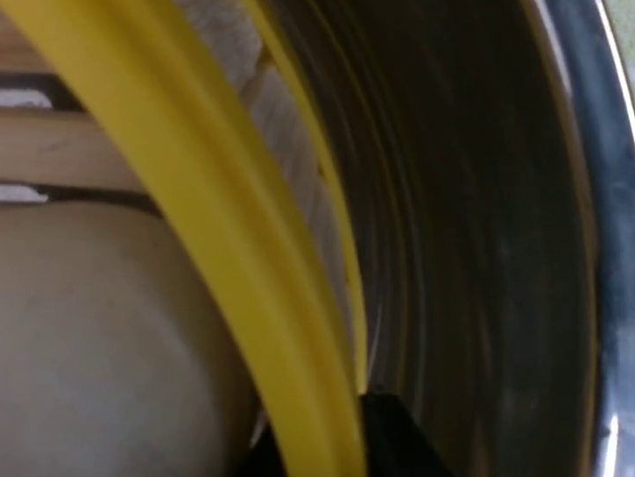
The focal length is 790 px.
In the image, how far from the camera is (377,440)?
0.096 meters

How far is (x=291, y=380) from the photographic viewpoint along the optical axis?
0.070 meters

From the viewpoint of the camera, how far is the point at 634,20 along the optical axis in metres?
0.153

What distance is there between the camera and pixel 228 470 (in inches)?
3.22

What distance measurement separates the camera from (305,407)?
0.071 meters
